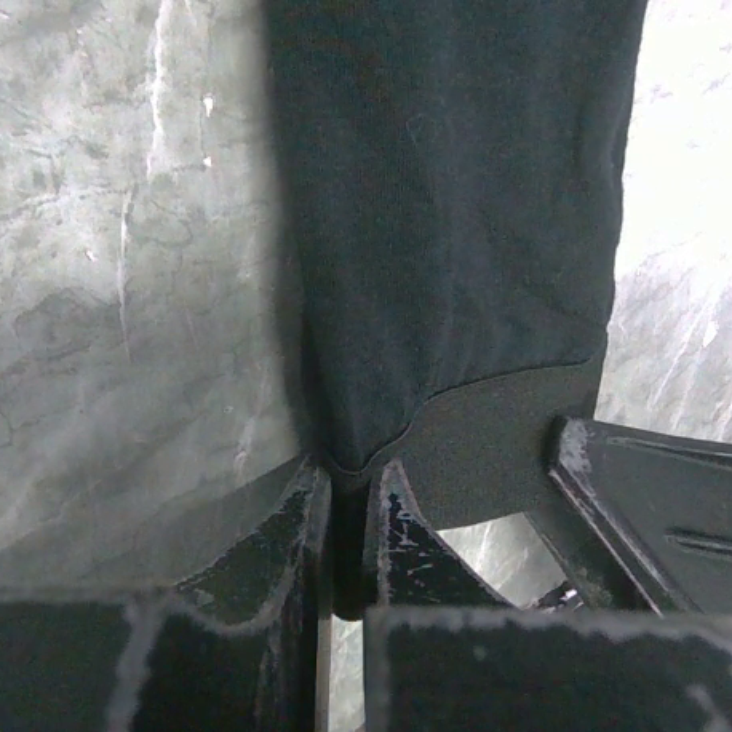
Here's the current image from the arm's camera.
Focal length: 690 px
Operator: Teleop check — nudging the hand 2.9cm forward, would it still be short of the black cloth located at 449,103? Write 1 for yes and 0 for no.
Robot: 1
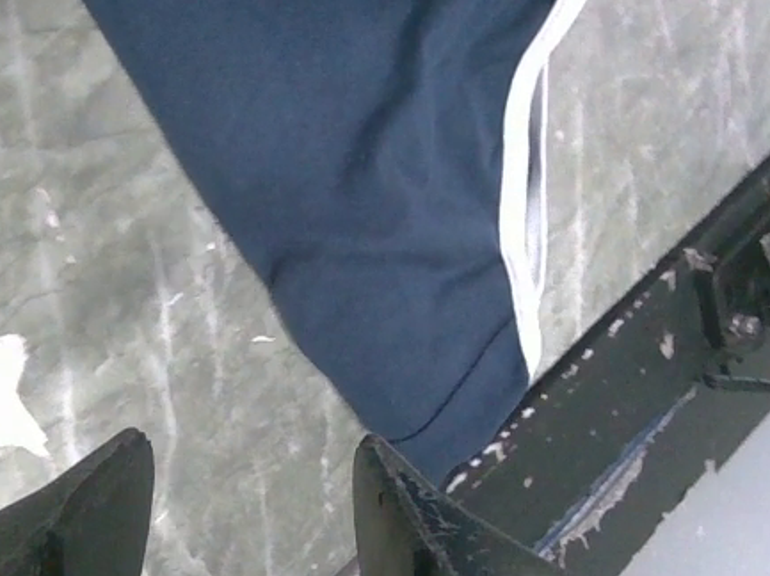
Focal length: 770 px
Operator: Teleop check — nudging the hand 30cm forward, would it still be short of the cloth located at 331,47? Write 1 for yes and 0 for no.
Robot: 0
